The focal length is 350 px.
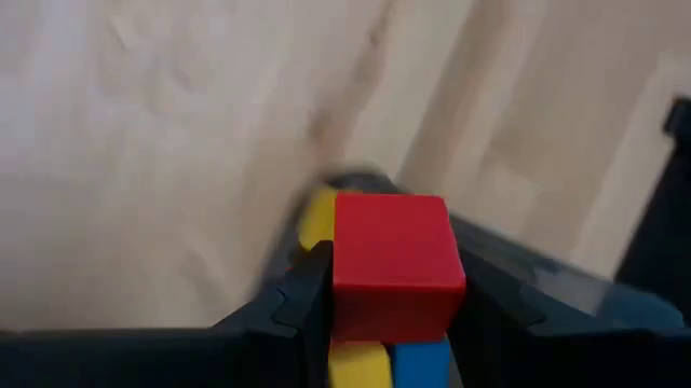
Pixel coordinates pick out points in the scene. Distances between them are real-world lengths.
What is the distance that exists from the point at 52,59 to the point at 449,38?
20.1 centimetres

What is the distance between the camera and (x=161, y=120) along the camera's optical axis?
17.3 cm

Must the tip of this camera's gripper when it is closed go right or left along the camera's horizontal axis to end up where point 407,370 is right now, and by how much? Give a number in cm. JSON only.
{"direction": "right", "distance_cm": 2.1}

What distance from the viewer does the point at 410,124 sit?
0.668ft

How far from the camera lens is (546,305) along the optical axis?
0.213 feet

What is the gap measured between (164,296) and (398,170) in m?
0.147

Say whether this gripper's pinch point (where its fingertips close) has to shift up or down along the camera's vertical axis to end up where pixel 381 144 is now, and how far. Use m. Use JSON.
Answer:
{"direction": "up", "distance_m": 0.049}

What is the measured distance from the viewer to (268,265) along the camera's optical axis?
197 mm

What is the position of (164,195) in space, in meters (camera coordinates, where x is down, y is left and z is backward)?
(-0.001, 0.094, -0.179)

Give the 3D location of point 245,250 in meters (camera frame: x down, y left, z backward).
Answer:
(0.029, 0.056, -0.193)

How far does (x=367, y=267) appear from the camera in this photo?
0.080 m

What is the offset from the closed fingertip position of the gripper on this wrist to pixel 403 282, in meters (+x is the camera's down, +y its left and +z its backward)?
(0.000, -0.002, 0.033)

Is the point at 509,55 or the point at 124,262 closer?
the point at 124,262

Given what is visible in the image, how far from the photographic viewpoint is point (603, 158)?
23.8cm

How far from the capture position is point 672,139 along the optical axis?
24.9 cm

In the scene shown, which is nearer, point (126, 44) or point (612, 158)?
point (126, 44)

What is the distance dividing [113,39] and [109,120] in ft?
0.124

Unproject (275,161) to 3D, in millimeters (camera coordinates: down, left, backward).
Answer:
(-20, 39, -189)

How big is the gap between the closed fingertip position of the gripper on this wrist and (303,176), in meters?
0.096

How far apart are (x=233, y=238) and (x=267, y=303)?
0.435 feet

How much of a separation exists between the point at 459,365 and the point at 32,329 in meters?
0.209

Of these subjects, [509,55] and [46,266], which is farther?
[509,55]

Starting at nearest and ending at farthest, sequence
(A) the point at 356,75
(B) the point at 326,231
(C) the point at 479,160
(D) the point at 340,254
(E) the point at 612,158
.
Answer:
(D) the point at 340,254 → (B) the point at 326,231 → (A) the point at 356,75 → (C) the point at 479,160 → (E) the point at 612,158

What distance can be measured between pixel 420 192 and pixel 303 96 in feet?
0.288

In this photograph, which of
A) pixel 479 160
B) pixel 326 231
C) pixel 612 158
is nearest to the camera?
pixel 326 231

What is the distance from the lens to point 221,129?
0.181 m

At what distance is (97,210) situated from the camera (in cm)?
17.3
